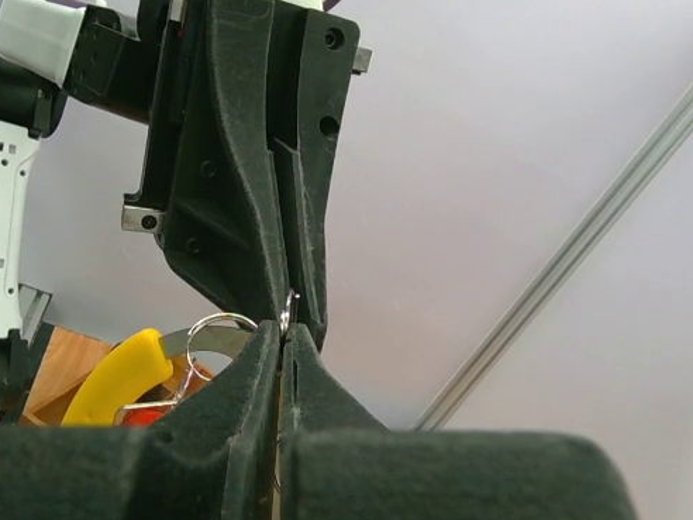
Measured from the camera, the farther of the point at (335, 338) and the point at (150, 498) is the point at (335, 338).
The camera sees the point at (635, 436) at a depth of 0.764 m.
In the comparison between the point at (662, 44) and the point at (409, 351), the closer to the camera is the point at (662, 44).
